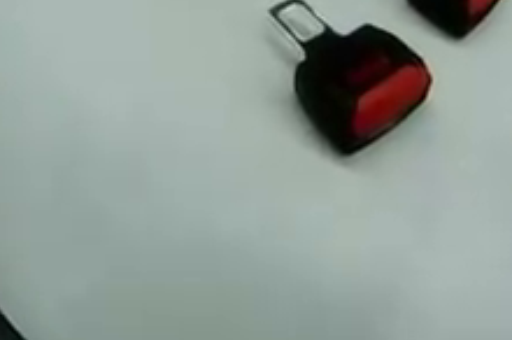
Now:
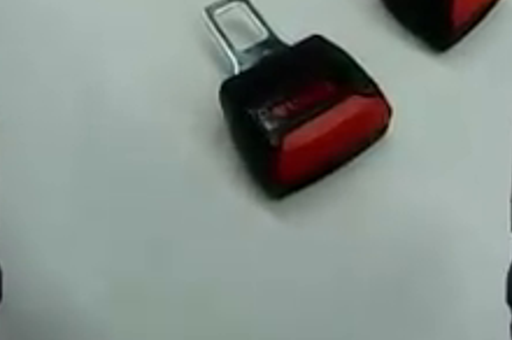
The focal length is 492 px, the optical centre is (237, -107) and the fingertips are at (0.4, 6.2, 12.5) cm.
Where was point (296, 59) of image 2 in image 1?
[356, 41]
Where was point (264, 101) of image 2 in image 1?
[337, 74]
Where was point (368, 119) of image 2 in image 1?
[418, 83]
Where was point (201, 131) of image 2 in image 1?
[272, 109]
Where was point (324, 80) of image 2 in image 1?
[381, 56]
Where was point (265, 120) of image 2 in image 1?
[336, 90]
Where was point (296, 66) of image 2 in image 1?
[358, 46]
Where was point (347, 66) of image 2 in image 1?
[397, 45]
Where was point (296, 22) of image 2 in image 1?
[344, 18]
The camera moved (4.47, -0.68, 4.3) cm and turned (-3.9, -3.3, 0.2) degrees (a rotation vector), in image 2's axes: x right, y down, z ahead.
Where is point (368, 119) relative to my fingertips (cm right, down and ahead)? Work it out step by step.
Same point in image 1: (418, 83)
Lens distortion: too large to triangulate
Depth ≈ 14.8 cm
Right of the camera ≈ 4.4 cm
Down from the camera ≈ 7.6 cm
From the fingertips = (right, down, depth) - fingertips = (4.4, 7.6, 14.8) - (0.4, 6.2, 12.5) = (4.0, 1.4, 2.3) cm
Is that point where the fingertips would close? no
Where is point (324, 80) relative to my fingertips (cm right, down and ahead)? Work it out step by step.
Same point in image 1: (381, 56)
Lens distortion: too large to triangulate
Depth ≈ 15.4 cm
Right of the camera ≈ 2.9 cm
Down from the camera ≈ 6.2 cm
From the fingertips = (right, down, depth) - fingertips = (2.9, 6.2, 15.4) - (0.4, 6.2, 12.5) = (2.5, 0.0, 2.9) cm
Is that point where the fingertips would close? no
